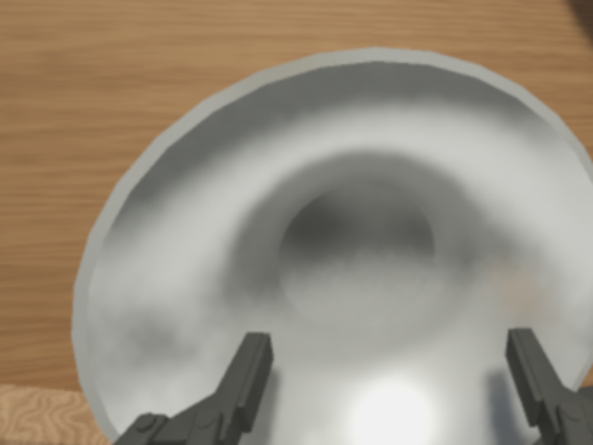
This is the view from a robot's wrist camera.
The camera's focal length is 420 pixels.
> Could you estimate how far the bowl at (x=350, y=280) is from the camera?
167 mm
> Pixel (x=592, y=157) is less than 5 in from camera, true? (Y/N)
N
